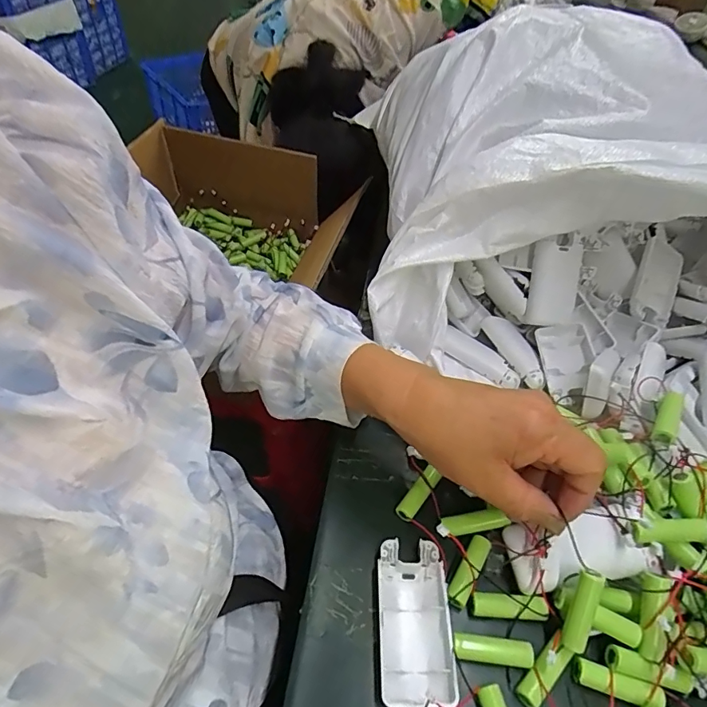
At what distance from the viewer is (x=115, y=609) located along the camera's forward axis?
7.86 inches

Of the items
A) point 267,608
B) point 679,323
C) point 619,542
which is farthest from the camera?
point 679,323

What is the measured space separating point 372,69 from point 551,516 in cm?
80.6

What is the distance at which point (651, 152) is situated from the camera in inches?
14.53

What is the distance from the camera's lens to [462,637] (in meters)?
0.291

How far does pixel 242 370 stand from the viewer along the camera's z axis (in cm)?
36.8

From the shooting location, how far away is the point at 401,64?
823mm

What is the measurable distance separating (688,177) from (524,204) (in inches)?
4.57

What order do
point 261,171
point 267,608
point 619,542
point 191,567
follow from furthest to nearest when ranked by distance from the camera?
point 261,171
point 267,608
point 619,542
point 191,567

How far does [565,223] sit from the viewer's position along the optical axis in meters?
0.409

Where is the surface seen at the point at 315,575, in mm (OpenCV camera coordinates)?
(-27, 156, 323)

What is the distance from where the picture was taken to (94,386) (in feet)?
0.690

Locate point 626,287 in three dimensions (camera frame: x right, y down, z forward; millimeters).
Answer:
(290, -70, 488)

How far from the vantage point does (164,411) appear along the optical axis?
9.60 inches

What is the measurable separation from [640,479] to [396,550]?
0.575ft

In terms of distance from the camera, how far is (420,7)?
79.4 centimetres

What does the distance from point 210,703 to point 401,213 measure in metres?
0.439

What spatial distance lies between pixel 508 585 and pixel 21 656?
0.284 metres

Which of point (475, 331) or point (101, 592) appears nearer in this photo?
point (101, 592)

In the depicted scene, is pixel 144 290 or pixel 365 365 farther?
pixel 365 365

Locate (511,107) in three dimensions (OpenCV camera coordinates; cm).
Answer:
(15.3, -23.8, 44.5)

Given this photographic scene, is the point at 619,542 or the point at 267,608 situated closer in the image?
the point at 619,542

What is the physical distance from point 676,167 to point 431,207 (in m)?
0.187
